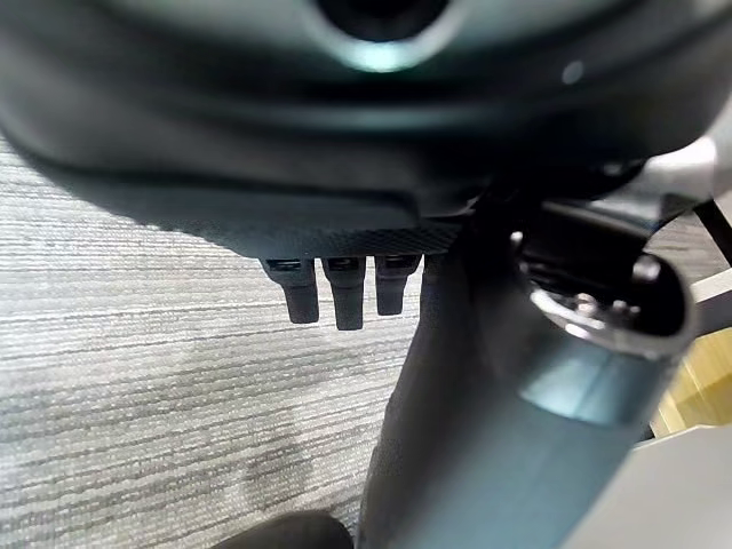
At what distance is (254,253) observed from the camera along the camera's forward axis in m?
0.09

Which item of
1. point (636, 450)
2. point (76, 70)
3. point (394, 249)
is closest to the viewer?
point (76, 70)

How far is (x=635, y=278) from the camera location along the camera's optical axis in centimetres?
6.4

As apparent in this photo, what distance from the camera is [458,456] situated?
0.07 meters

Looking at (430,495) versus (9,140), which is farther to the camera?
(430,495)

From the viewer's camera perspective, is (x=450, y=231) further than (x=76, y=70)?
Yes

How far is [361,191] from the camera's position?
0.06 m

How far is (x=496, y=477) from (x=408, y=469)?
2.3 centimetres

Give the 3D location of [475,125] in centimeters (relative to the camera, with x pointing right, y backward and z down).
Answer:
(1.3, -4.9, -2.3)

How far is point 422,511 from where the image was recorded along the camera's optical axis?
79 millimetres

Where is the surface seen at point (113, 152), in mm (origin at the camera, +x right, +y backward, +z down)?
(-40, -52, -20)

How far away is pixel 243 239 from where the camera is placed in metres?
0.08

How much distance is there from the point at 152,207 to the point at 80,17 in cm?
3.1

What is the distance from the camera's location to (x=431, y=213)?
0.231ft

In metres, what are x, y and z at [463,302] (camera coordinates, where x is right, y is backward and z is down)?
(0.016, -0.066, 0.003)

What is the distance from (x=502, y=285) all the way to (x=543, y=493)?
39 mm

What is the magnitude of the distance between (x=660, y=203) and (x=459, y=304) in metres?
0.04

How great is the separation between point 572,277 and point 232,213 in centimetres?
6.5

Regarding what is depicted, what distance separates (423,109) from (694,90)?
0.04 m

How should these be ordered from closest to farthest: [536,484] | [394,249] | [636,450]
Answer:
[536,484], [394,249], [636,450]

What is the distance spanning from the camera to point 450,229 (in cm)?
7.9

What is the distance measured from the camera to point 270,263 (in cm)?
10.7

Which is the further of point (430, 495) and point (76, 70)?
point (430, 495)
